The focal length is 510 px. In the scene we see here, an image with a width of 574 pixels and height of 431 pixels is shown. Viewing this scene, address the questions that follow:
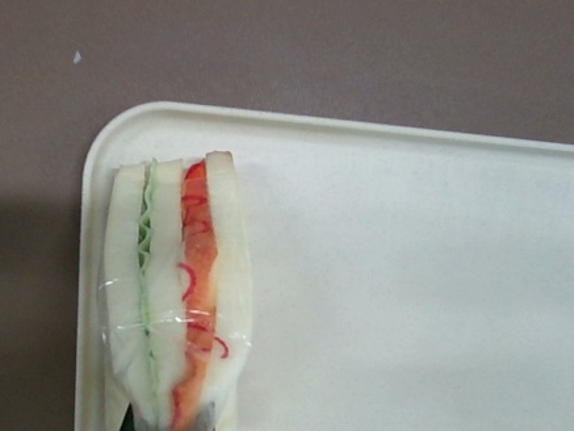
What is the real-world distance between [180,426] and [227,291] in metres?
0.039

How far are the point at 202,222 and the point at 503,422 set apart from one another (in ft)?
0.690

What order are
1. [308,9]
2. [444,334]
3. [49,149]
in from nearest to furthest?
[49,149], [308,9], [444,334]

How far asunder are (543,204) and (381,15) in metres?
0.123

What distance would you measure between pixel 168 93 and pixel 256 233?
73 mm

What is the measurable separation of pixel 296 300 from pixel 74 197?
0.110m

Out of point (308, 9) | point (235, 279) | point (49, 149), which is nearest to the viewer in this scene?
point (235, 279)

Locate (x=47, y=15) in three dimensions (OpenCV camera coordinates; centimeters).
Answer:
(-10.0, -8.3, 21.0)

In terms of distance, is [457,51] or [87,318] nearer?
[87,318]

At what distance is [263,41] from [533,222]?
0.161 m

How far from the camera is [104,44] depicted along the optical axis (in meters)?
0.216

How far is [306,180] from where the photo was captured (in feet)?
0.780

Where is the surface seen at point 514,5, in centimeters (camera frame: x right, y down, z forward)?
(10.7, -9.8, 25.8)

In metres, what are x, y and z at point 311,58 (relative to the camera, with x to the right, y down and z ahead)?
(0.011, -0.070, 0.237)

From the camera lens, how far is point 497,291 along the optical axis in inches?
10.39

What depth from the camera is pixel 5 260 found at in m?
0.210

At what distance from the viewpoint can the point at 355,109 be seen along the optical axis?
243mm

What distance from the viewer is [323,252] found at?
241 millimetres

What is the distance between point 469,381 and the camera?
26.3 centimetres

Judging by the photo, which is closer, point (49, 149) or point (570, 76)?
point (49, 149)

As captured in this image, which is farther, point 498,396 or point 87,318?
point 498,396

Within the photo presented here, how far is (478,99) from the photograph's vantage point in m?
0.256

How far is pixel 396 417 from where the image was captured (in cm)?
25.4
